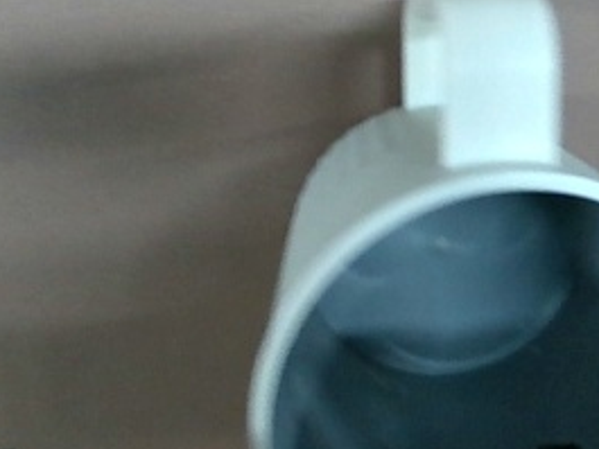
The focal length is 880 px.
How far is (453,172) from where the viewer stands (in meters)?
0.15

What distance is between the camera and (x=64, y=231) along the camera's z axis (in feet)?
0.76

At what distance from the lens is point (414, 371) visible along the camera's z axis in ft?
0.75

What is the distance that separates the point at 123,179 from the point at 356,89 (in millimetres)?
64

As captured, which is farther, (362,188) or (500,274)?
(500,274)

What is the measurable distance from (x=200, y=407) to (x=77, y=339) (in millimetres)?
38

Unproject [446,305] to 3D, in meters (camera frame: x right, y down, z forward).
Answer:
(0.038, 0.021, 0.226)

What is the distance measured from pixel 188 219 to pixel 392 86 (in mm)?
63

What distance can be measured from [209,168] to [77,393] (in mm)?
73

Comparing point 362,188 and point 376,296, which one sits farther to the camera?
point 376,296

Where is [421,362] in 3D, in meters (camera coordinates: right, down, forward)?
(0.032, 0.035, 0.229)

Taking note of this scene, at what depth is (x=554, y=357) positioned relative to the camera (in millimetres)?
212

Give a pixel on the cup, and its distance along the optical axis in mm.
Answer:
[516, 389], 213 mm

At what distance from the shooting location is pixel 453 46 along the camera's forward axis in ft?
0.49

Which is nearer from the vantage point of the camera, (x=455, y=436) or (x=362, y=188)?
(x=362, y=188)

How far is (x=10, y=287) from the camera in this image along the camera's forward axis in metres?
0.24

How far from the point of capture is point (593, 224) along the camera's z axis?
20.4cm

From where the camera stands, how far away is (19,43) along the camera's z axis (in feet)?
0.71
